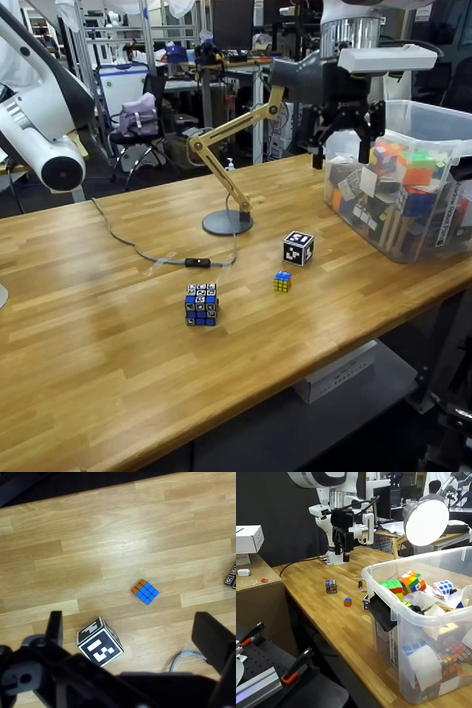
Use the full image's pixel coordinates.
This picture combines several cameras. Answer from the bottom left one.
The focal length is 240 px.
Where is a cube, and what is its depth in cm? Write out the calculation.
Location: (100, 647)
Endpoints: (86, 626), (111, 660)
Size in pixels = √((111 - 86)² + (660 - 626)²) = 42 px
Actual size ≈ 7.2 cm
Distance from the camera = focal length · actual size / size in pixels = 240 · 7.2 / 42 = 41.1 cm
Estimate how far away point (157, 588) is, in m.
0.437
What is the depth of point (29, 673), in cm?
11.4
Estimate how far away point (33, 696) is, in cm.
47.5
